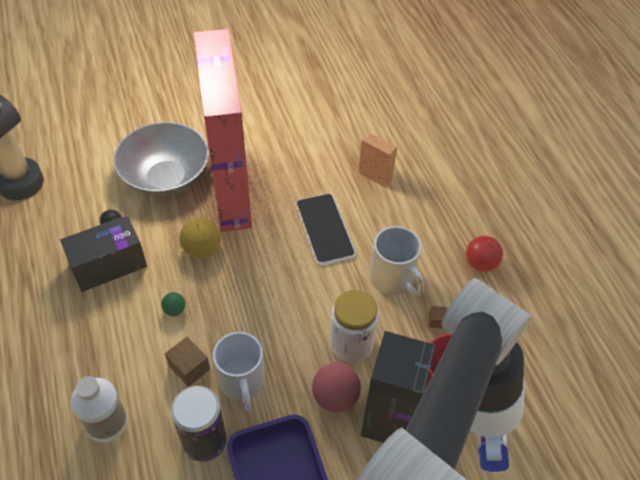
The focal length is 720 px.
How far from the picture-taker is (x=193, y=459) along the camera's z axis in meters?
1.051

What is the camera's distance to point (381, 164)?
133.4 centimetres

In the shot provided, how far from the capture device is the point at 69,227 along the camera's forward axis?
4.275 feet

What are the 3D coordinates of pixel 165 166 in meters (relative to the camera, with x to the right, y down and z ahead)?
(-0.297, -0.141, 1.390)

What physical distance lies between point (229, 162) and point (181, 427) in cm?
42.6

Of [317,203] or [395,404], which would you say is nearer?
[395,404]

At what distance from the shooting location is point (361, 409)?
1108mm

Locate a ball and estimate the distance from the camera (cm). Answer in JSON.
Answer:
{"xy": [173, 304], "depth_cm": 117.0}

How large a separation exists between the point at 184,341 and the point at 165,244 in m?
0.229

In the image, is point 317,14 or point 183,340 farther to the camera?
point 317,14

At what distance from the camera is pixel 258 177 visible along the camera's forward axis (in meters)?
1.384

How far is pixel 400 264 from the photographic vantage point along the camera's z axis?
3.799 ft

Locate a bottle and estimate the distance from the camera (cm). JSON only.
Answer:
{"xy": [99, 409], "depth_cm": 99.8}

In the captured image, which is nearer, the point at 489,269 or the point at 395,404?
the point at 395,404

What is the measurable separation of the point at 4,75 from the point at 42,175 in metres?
0.329

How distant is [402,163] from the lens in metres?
1.413

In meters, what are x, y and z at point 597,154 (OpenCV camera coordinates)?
(0.552, -0.170, 1.439)

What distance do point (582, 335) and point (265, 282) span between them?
53.6cm

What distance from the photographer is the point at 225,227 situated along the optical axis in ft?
4.247
